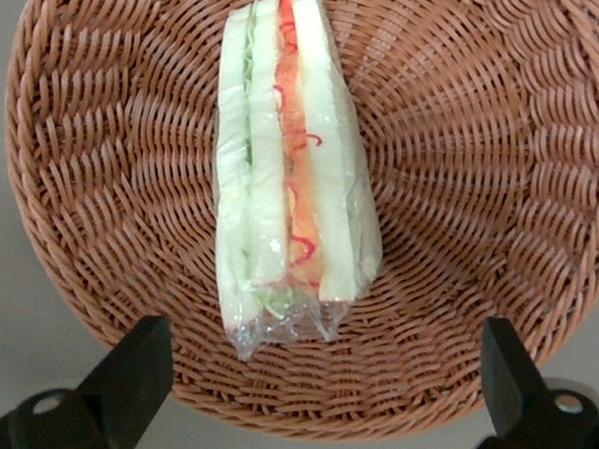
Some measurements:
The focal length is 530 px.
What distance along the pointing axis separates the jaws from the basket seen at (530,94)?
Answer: 4.6 inches
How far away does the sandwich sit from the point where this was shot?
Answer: 7.6 inches
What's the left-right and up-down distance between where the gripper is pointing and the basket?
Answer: Right: 3.7 inches, then up: 2.6 inches
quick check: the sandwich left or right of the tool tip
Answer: Left
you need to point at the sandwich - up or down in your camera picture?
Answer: Up
